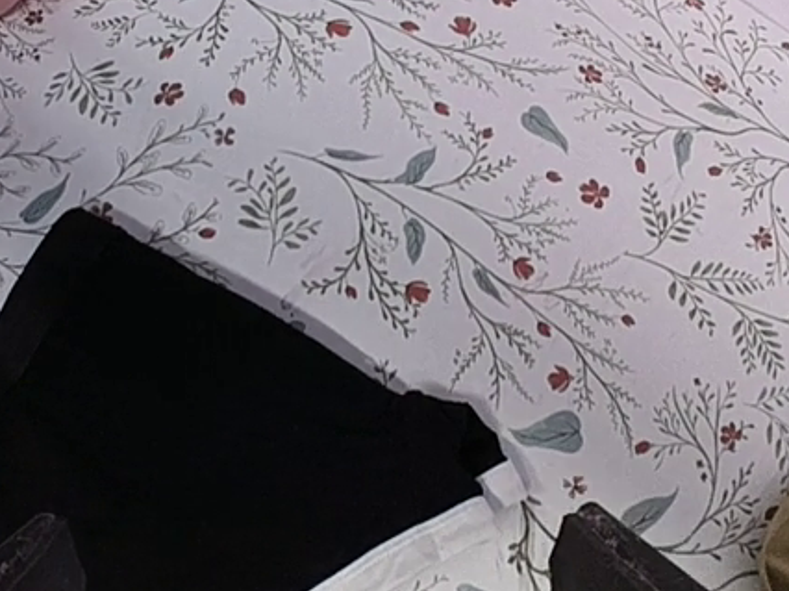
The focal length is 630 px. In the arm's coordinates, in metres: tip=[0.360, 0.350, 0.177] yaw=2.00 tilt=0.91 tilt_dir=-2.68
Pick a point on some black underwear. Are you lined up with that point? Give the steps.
Black underwear: pixel (197, 456)
Going straight down, the gripper lands at: (331, 532)
Gap right in the picture ≈ -0.056 m
Gap up in the picture ≈ 0.032 m
Picture right, in the arm's axes = (cos(yaw), sin(yaw)) = (cos(2.00), sin(2.00)) = (-0.416, 0.909)
Picture up, in the arm's axes = (-sin(yaw), cos(yaw)) = (-0.909, -0.416)
Move = gap right × picture right + gap up × picture up = -0.056 × (-0.416, 0.909) + 0.032 × (-0.909, -0.416) = (-0.006, -0.064) m
Target = tip + move = (0.360, 0.350) + (-0.006, -0.064) = (0.354, 0.286) m
Length of the move = √((-0.006)² + (-0.064)²) = 0.064 m
Lined up (within 0.02 m)? 0.064 ≥ 0.02, so no
